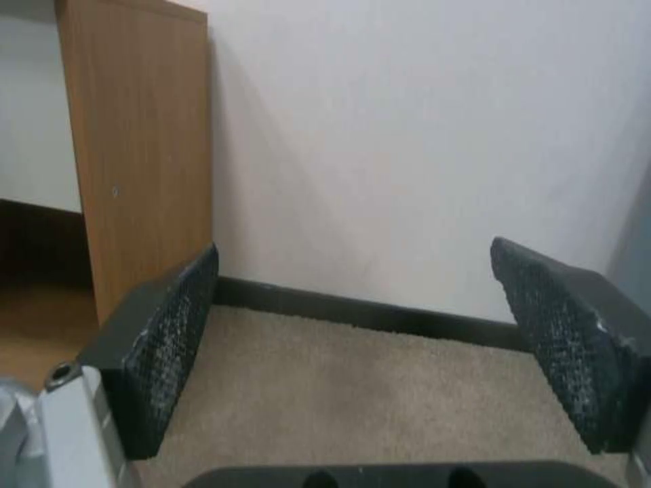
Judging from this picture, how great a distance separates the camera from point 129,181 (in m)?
0.393

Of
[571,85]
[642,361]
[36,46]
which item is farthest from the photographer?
[571,85]

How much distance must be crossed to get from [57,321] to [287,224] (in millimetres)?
413

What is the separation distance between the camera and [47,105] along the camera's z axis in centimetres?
31.1

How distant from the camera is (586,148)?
58.7 centimetres

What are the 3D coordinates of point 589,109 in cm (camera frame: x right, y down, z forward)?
(45.9, -17.5, 56.5)

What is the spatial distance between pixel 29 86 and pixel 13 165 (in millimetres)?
69

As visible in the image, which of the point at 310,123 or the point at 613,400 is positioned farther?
the point at 310,123

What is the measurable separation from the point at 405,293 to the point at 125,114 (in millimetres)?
557

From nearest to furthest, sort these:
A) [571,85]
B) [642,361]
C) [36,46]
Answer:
[642,361]
[36,46]
[571,85]

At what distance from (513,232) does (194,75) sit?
62.6cm

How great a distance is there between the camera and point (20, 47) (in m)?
0.297

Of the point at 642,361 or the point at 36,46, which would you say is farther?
the point at 36,46

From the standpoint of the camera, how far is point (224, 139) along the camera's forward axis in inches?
24.73

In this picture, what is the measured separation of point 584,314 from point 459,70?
55.3 centimetres

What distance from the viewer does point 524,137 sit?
58.7 centimetres

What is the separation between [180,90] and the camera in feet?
1.591

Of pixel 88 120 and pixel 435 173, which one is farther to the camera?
pixel 435 173

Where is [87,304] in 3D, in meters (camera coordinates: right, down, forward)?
(-0.429, 0.083, 0.582)

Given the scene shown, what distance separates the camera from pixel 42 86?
0.306 meters

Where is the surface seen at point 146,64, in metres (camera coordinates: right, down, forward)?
(-0.220, -0.163, 0.396)

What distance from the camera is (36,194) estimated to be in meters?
0.340

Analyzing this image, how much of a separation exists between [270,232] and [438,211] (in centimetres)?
33.8
